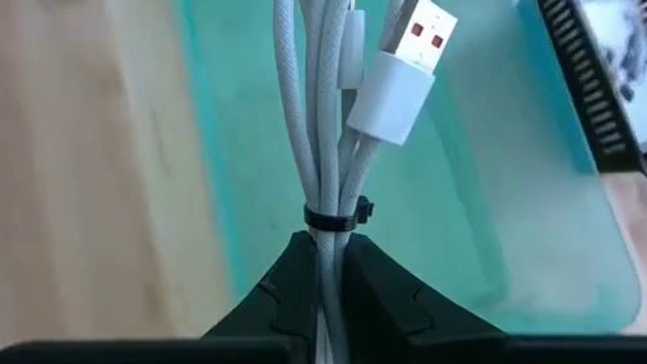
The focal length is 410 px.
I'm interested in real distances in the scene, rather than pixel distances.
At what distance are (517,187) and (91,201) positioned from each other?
0.842 feet

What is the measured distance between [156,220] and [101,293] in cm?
4.1

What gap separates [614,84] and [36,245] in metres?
0.333

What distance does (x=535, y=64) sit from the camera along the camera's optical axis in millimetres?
319

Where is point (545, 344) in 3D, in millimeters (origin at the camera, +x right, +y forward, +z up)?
(20, 38, -14)

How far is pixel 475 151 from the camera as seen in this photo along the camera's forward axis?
0.280 metres

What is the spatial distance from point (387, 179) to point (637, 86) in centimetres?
20.1

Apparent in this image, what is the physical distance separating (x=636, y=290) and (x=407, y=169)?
0.613 feet

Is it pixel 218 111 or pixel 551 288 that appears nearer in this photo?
pixel 218 111

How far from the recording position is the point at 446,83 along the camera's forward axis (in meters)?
0.287

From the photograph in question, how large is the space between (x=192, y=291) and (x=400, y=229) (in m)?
0.121

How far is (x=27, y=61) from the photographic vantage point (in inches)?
7.74

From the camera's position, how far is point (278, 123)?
0.240m

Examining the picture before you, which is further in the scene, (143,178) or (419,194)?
(419,194)

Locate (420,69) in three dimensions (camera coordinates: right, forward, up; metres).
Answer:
(0.020, 0.087, 0.023)

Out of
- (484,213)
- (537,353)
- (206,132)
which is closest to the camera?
(537,353)

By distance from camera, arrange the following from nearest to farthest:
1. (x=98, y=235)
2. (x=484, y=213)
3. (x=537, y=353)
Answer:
1. (x=537, y=353)
2. (x=98, y=235)
3. (x=484, y=213)

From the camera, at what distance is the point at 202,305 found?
0.195 meters

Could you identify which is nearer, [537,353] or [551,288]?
[537,353]

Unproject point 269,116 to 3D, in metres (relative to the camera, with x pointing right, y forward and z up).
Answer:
(-0.031, 0.239, 0.038)

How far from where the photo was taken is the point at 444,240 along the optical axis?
0.253 meters

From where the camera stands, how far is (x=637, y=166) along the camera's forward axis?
26.2cm

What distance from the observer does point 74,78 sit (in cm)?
20.2
